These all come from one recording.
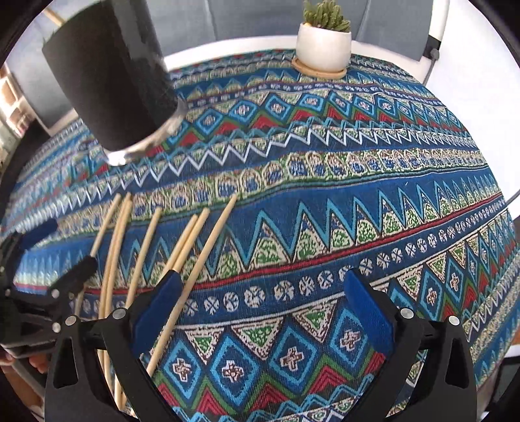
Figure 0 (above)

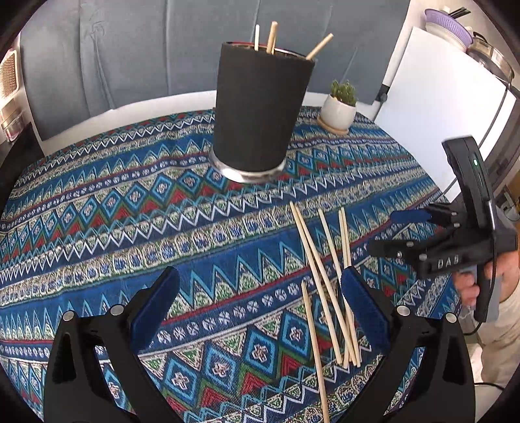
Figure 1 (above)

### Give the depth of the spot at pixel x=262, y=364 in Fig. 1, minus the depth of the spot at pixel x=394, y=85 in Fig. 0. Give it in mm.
-85 millimeters

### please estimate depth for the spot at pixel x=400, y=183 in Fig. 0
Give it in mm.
approximately 140 millimeters

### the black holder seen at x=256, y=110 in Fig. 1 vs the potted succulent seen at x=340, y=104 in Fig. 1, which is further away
the potted succulent

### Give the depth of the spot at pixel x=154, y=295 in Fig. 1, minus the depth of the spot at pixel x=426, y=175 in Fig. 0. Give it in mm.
-64 millimeters

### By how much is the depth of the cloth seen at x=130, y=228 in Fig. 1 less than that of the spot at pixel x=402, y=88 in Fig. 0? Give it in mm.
29 millimeters

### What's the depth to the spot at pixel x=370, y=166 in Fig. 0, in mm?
approximately 148 millimeters

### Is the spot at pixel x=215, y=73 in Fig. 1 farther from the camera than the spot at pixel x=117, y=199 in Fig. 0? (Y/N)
Y

